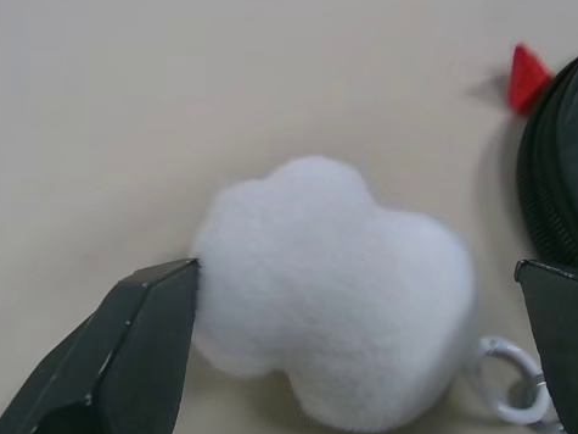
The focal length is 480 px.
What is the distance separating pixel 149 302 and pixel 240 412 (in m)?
0.05

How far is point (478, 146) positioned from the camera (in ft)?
0.55

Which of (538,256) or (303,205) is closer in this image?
(303,205)

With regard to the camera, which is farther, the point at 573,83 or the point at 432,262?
the point at 573,83

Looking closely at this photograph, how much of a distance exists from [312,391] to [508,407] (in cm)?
4.7

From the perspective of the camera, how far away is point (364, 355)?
92mm

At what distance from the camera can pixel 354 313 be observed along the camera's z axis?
94 mm

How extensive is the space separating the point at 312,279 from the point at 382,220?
0.075 ft

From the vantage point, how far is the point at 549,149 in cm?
14.0

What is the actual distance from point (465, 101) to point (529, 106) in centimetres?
2.3

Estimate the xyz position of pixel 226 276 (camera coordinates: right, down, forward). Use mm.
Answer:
(-12, 12, 94)

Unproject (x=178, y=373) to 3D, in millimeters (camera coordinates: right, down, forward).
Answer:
(-19, 27, 83)

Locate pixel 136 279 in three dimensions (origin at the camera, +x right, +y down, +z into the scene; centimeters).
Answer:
(-2.5, 1.0, 8.0)

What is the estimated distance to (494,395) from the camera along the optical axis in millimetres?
109

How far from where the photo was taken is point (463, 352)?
10.2cm

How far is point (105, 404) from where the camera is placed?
0.06m

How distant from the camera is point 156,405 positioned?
74mm

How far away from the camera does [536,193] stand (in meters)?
0.14

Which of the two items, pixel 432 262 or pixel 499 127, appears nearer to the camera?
pixel 432 262

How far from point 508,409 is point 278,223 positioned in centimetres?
6.9
